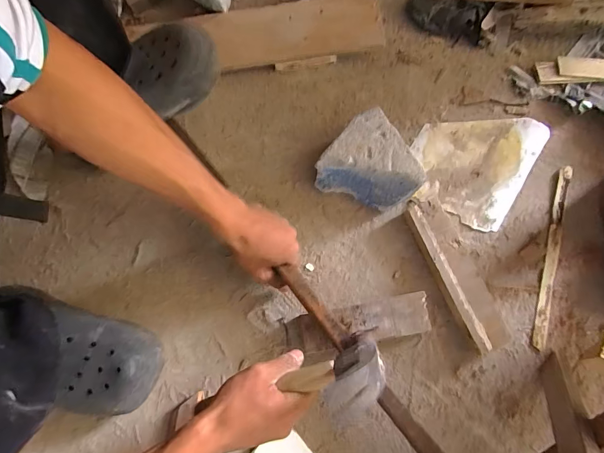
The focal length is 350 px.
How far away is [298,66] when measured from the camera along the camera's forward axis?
0.587 metres

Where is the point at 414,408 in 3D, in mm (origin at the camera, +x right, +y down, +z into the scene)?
(148, 239, 458)

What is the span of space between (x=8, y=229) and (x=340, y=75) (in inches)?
22.91

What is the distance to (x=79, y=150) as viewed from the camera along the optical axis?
0.307 m

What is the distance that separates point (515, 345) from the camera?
481 millimetres

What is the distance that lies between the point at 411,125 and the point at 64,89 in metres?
0.470

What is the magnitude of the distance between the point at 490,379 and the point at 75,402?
53.6 cm

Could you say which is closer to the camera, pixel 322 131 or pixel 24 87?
pixel 24 87

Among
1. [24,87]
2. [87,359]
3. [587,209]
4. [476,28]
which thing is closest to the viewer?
[24,87]

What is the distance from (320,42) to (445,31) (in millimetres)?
223

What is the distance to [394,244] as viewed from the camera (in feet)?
1.704

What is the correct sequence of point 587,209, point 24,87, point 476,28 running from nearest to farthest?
point 24,87 → point 587,209 → point 476,28

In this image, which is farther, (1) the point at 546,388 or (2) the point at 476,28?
(2) the point at 476,28

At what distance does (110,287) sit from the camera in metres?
0.514

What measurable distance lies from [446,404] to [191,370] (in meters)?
0.350

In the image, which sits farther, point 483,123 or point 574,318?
point 483,123

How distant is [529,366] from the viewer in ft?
1.553

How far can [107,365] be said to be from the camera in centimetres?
42.5

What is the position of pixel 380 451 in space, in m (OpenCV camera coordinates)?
(0.103, 0.294, 0.454)

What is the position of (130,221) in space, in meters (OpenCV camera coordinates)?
(-0.263, -0.008, 0.533)

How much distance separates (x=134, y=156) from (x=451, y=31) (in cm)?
56.6

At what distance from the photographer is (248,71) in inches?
23.57

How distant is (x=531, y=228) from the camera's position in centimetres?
51.9
